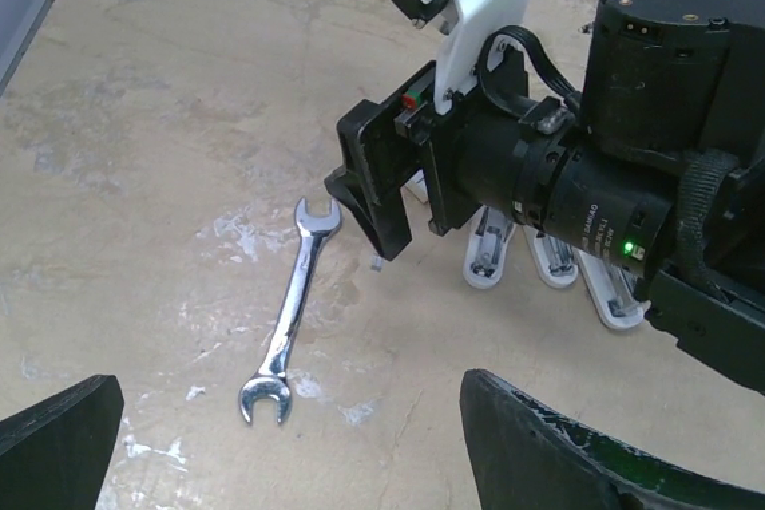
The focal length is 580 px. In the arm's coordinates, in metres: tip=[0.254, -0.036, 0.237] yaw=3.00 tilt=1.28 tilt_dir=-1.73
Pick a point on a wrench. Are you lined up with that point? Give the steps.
Wrench: pixel (268, 386)
Spot straight below the gripper: (280, 485)
Offset right in the picture ~ -0.010 m
Offset up in the picture ~ 0.061 m
Picture right, in the arm's axes = (cos(yaw), sin(yaw)) = (cos(3.00), sin(3.00)) = (-0.990, 0.141)
Picture up, in the arm's axes = (-sin(yaw), cos(yaw)) = (-0.141, -0.990)
Move = offset right * picture right + offset up * picture up = -0.010 * (-0.990, 0.141) + 0.061 * (-0.141, -0.990) = (0.001, -0.062) m
Goal = tip + move = (0.254, -0.036) + (0.001, -0.062) = (0.255, -0.098) m
Length of the move = sqrt(0.001**2 + (-0.062)**2) = 0.062 m
Lined up (within 0.02 m)? 0.062 >= 0.02, so no
